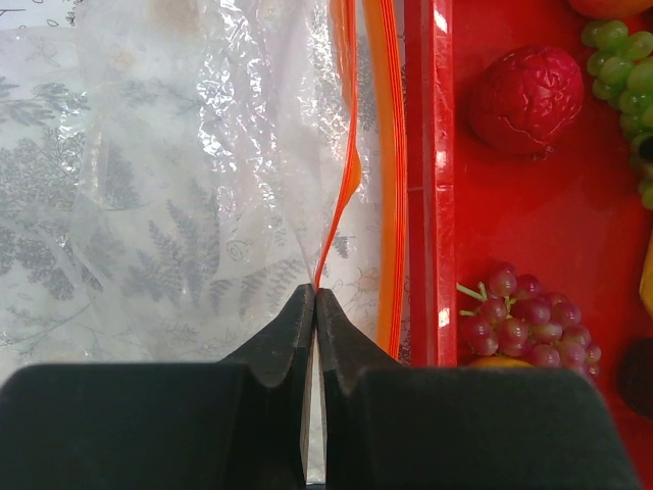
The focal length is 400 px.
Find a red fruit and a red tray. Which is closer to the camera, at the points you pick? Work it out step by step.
Red fruit: pixel (526, 97), depth ≈ 23.5 cm
Red tray: pixel (563, 214), depth ≈ 31.5 cm
Compare the depths: 23.5 < 31.5
Answer: red fruit
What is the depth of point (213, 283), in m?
0.273
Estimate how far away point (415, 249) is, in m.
0.275
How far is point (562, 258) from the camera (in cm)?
31.9
